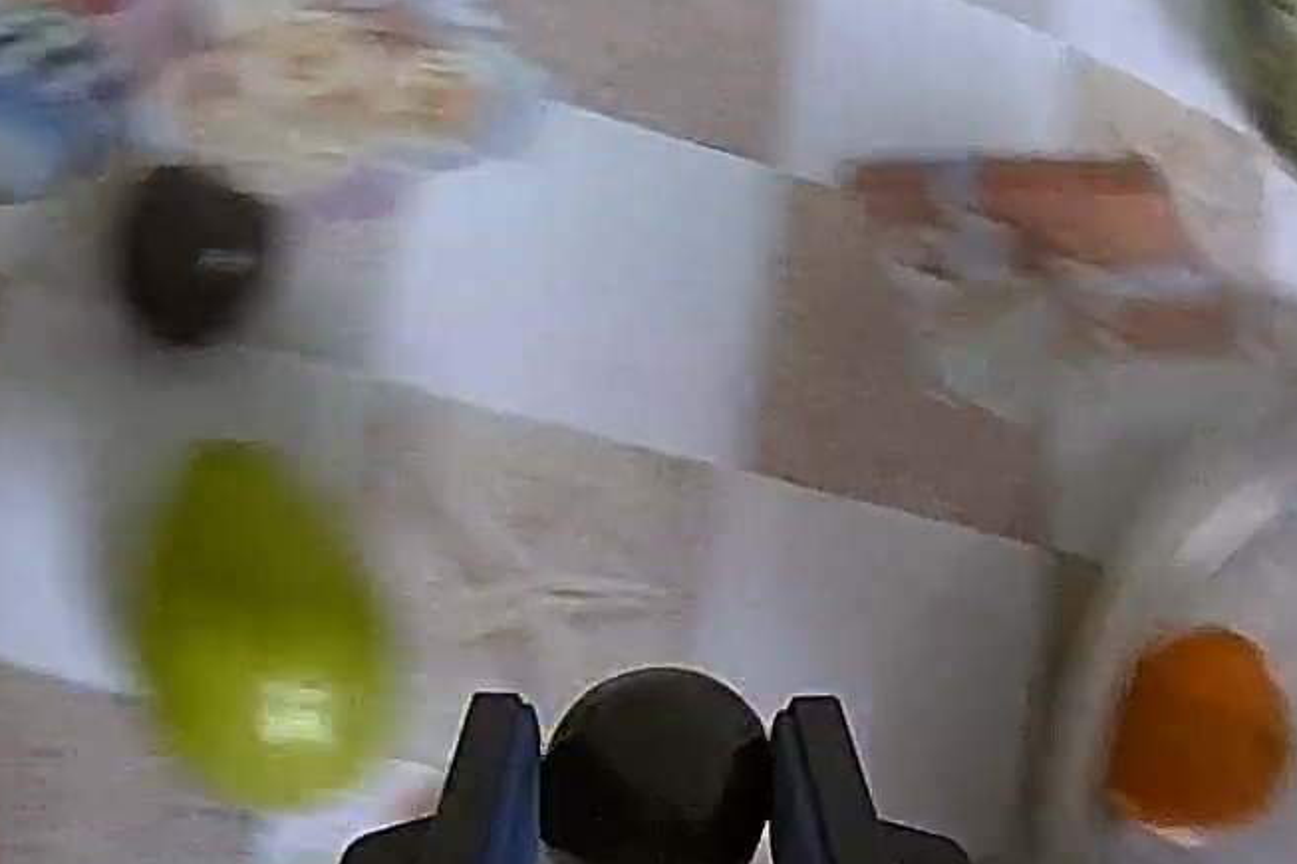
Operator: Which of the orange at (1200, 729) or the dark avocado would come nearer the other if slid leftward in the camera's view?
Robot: the orange
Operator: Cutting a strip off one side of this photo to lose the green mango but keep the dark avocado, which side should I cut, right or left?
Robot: left
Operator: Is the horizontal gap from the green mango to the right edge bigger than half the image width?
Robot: yes
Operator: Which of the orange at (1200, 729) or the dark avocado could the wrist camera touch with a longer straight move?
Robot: the orange
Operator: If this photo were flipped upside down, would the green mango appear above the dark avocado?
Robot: no
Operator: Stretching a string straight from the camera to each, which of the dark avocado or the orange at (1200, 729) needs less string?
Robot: the dark avocado
